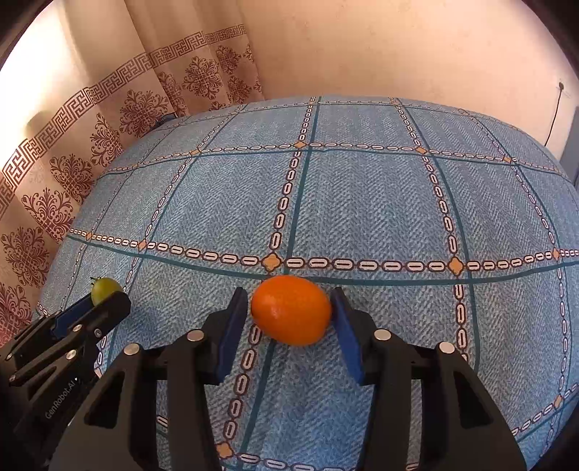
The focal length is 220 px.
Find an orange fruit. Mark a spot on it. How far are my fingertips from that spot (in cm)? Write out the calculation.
Where the fingertips would meet: pixel (288, 298), depth ≈ 12.9 cm
Orange fruit: pixel (290, 308), depth ≈ 9.8 cm
Forward = object depth − fingertip depth = 9.8 − 12.9 = -3.1 cm
Right of the fingertips ≈ 0.0 cm
Down from the fingertips ≈ -0.4 cm
Straight-line distance = √(forward² + right² + down²) = √((-3.1)² + 0.0² + (-0.4)²) = 3.1 cm
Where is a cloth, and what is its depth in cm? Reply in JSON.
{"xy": [443, 220], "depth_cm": 13.5}
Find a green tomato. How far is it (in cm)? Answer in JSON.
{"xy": [103, 287], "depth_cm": 11.4}
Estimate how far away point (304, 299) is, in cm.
10.1
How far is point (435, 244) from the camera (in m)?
0.127
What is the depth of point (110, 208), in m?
0.224
